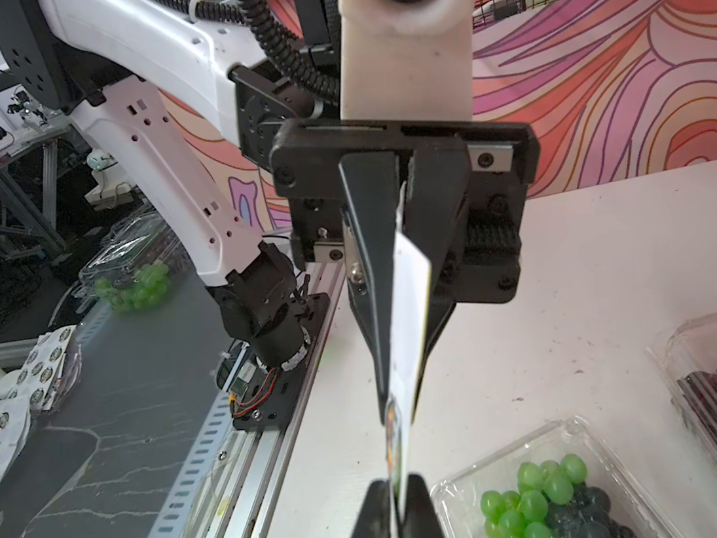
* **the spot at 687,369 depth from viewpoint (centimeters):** 33
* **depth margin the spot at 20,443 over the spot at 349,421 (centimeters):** 15
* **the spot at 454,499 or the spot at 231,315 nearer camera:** spot at 454,499
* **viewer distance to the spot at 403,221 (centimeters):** 14
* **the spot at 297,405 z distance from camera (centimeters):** 52
